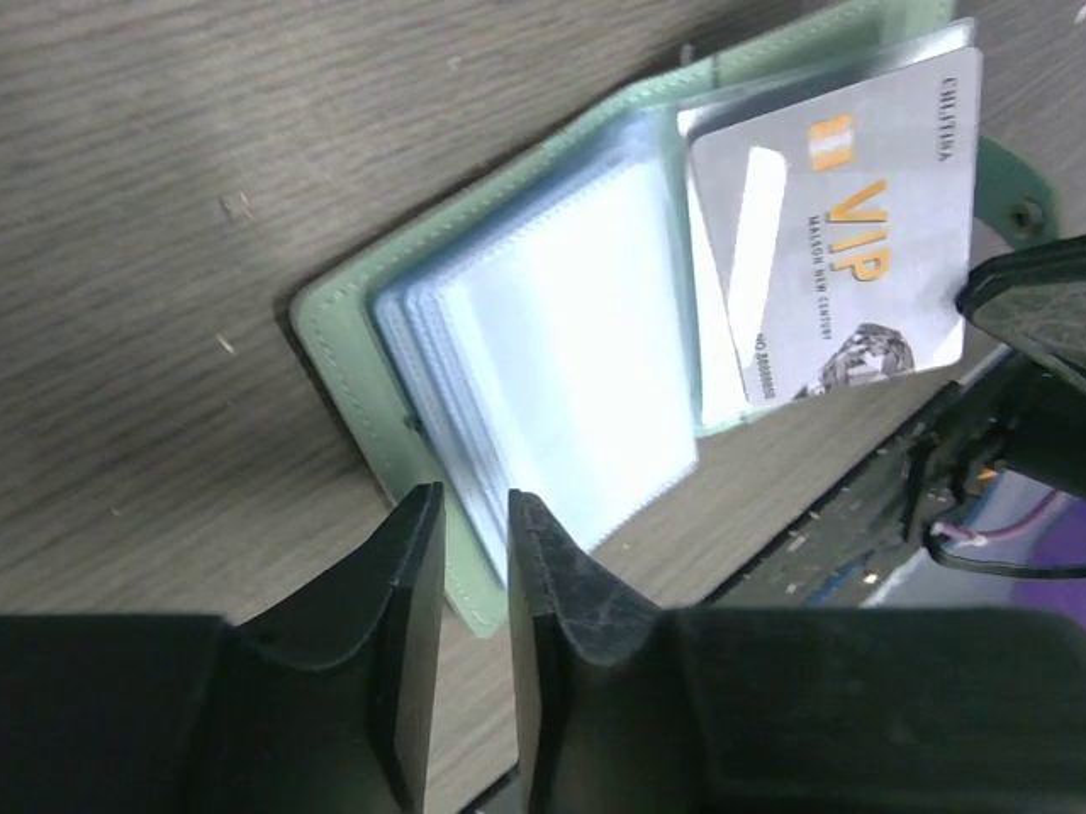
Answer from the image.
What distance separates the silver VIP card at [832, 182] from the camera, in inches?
6.2 in
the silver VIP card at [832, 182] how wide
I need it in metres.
0.059 m
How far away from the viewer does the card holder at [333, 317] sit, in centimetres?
12.5 cm
